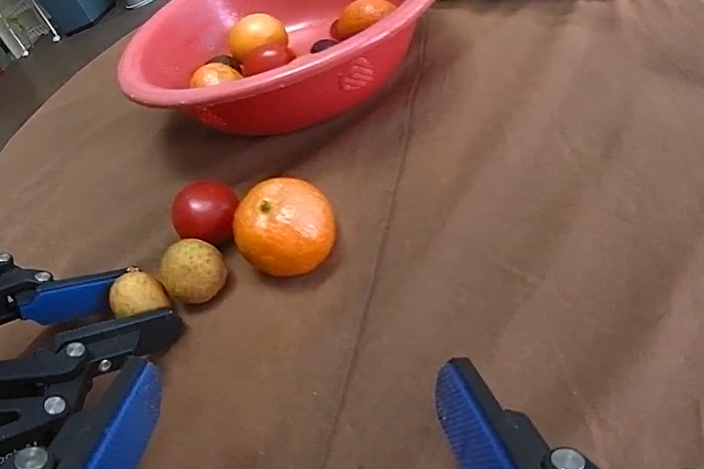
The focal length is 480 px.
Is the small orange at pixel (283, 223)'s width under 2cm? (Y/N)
N

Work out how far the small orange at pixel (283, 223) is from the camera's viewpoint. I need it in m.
About 0.175m

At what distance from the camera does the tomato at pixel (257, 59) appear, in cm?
About 26.2cm

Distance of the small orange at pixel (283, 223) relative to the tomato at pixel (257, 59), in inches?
About 5.3in

